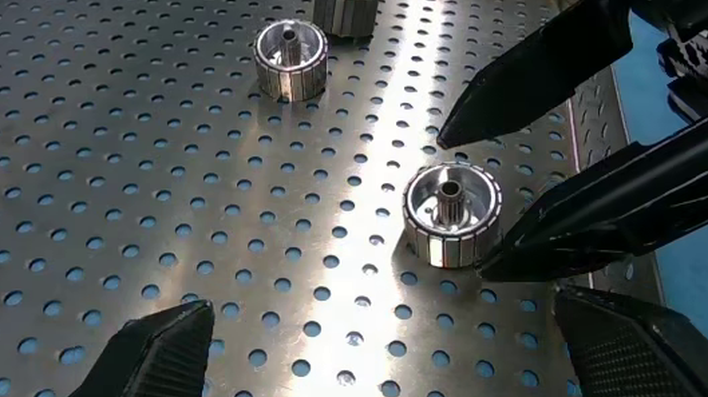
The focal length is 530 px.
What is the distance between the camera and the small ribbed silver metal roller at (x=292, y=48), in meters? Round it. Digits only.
0.26
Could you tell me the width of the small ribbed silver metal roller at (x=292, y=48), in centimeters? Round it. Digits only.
3
